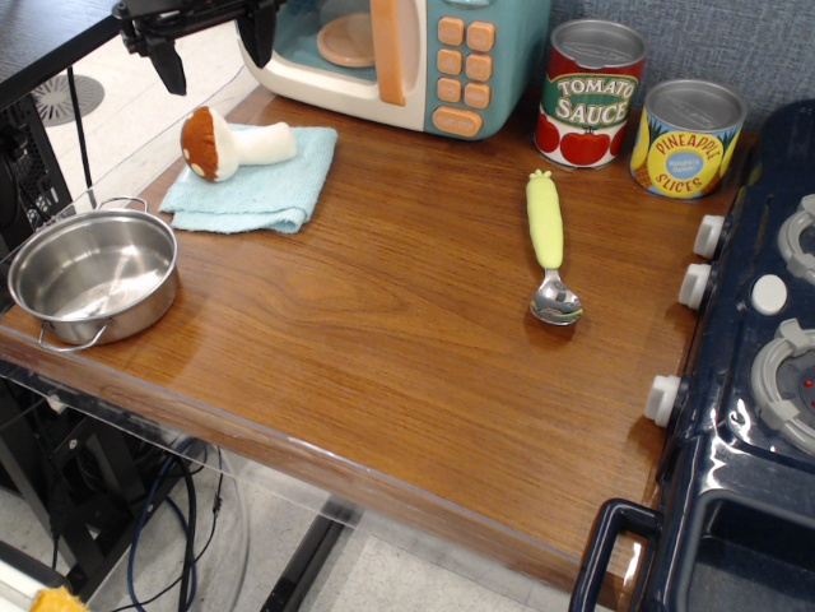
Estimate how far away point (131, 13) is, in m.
0.435
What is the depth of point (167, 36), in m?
0.453
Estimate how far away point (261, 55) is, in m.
0.501
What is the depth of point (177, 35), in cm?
46.3
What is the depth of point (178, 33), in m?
0.462
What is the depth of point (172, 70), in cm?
47.2
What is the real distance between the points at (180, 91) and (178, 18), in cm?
4.7
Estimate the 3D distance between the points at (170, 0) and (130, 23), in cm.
2.6
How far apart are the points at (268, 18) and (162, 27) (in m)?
0.063
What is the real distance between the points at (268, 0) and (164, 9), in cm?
6.3
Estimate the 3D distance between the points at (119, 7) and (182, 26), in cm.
3.7
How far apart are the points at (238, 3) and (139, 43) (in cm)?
6.5
